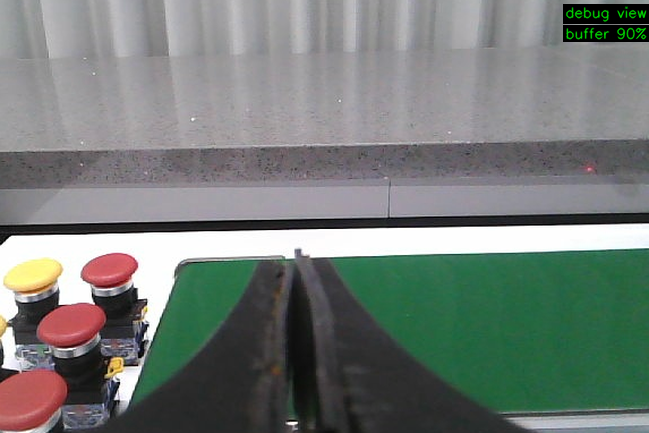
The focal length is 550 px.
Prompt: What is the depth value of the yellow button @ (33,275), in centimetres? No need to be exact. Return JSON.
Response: {"estimate_cm": 38}

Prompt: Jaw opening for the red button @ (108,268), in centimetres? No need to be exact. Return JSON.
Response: {"estimate_cm": 4}

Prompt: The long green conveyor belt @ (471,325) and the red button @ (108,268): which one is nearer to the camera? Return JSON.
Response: {"estimate": "long green conveyor belt"}

